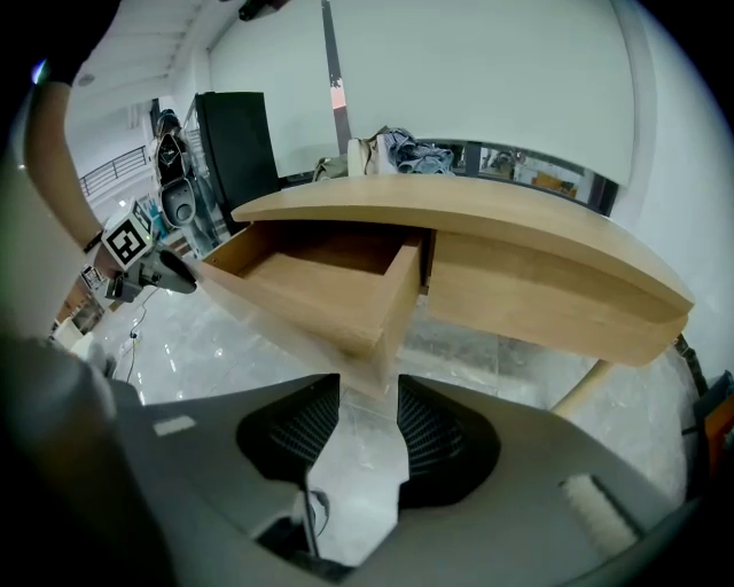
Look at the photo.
What's the extra depth of pixel (x=385, y=142) beyond the drawer at pixel (x=321, y=274), in inches? No need to be exact.
Answer:
around 16 inches
What's the extra depth of pixel (x=243, y=174) beyond pixel (x=289, y=367), in inches? No need to be exact.
Answer:
around 8 inches
Please tell me whether pixel (x=445, y=337) or pixel (x=522, y=303) is farther from the camera.
Answer:
pixel (x=445, y=337)
depth of pixel (x=240, y=334)
(in inches) No need to be exact.
Answer:
around 23 inches
What's the 3D distance pixel (x=243, y=174) to the drawer at pixel (x=321, y=274), in inches? No need to be exact.
Answer:
around 38 inches
I want to know how far pixel (x=220, y=338) is from the camera. (in inches) No need to be exact.
Answer:
around 23 inches
